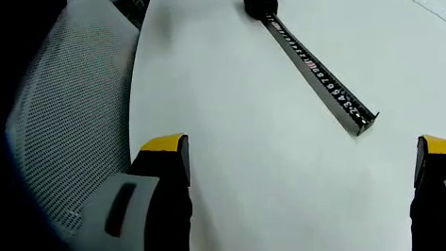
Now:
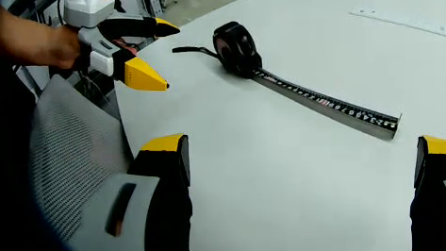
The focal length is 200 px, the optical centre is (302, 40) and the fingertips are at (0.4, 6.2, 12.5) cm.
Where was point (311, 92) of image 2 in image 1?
[305, 49]
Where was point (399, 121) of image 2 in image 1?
[375, 119]
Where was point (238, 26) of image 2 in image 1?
out of view
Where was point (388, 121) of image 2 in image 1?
[361, 114]
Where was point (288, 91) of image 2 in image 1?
[285, 41]
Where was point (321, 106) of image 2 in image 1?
[306, 67]
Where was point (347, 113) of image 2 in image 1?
[325, 86]
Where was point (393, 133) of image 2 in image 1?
[359, 129]
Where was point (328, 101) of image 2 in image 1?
[315, 65]
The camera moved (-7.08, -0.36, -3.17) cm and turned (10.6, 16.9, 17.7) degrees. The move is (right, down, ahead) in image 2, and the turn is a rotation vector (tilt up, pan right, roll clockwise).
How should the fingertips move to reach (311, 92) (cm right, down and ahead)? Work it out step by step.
In image 1: (305, 49)
Lens distortion: small
Corrected for the turn = (305, 49) rotated by (-10.6, -16.9, -17.7) degrees = (253, 96)
Parallax in x = 253 - 311 = -58 px
Pixels from centre = 253 - 302 = -49 px
Depth = (focal length * move right - pixels from centre * move ahead) / parallax = (200 * (-7.08) - (-49) * (-3.17)) / (-58) = (-1416 - 155.33) / (-58) = -1571.33 / (-58) = 27.1 cm
Right of the camera = (x - centre x) * depth / focal length = (311 - 302) * 27.1 / 200 = 1.2 cm
Down from the camera = (y - centre y) * depth / focal length = (92 - 40) * 27.1 / 200 = 7.0 cm
From the fingertips = (right, down, depth) - fingertips = (1.2, 7.0, 27.1) - (0.4, 6.2, 12.5) = (0.8, 0.8, 14.6) cm
Between the fingers? no
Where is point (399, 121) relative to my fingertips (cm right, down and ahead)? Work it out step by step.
In image 1: (375, 119)
Lens distortion: too large to triangulate
Estimated depth ~ 20.4 cm
Right of the camera ~ 11.5 cm
Down from the camera ~ 9.6 cm
From the fingertips = (right, down, depth) - fingertips = (11.5, 9.6, 20.4) - (0.4, 6.2, 12.5) = (11.1, 3.4, 7.9) cm
Between the fingers? no
